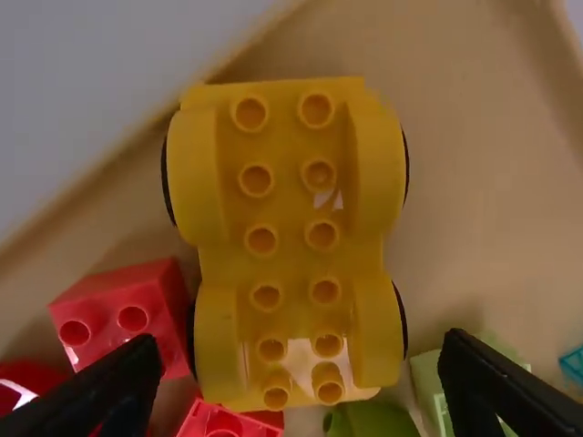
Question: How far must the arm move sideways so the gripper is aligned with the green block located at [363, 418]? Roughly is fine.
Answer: Right 0.02 meters

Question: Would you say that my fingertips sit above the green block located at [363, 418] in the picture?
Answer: Yes

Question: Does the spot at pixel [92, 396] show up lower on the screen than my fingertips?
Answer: Yes

